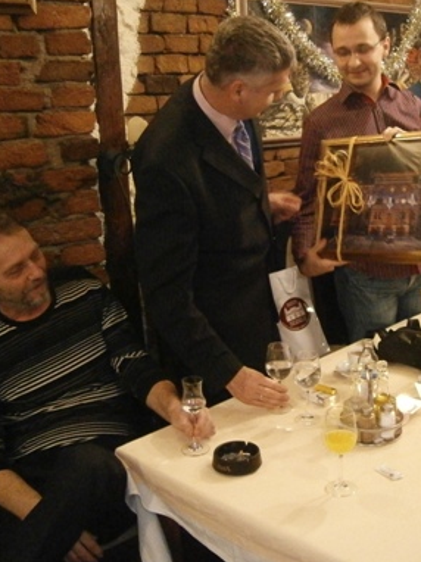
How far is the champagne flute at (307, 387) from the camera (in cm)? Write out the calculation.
Opposite edges: (307, 359), (307, 425)
Physical span ~ 15.6 cm
Apparent span = 425 - 359 = 66 px
Focal length ~ 710 px
Distance from the camera = focal length * physical span / apparent span = 710 * 15.6 / 66 = 167.8 cm
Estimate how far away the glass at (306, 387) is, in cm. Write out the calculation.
Opposite edges: (306, 359), (306, 425)
Physical span ~ 15.6 cm
Apparent span = 425 - 359 = 66 px
Distance from the camera = focal length * physical span / apparent span = 710 * 15.6 / 66 = 167.8 cm
